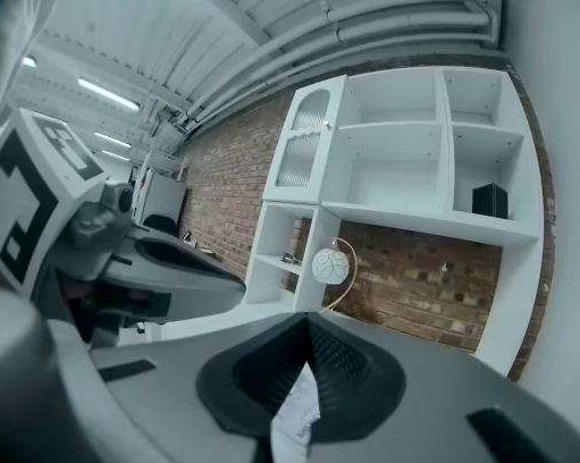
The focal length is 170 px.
Input: Answer this for the image: the round-globe lamp at (331, 266) closer to the camera than point (188, 125)?
Output: Yes.
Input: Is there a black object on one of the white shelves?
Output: Yes, a black box-like object sits on a shelf on the right.
Input: Please give distance of point (188, 125) from the round-globe lamp at (331, 266). Answer in a sentence.
Output: I'd say 326.0 cm.
Input: Distance of point (414, 269) from the lens? Tell me briefly.
Output: Looks like 60.4 cm.
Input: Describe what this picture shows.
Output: A wide-angle view past a grey and black gripper shows a white shelving unit with a round white lamp against a brick wall, under a white ceiling with pipes and strip lights.
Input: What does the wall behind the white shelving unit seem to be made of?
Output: Reddish-brown brick
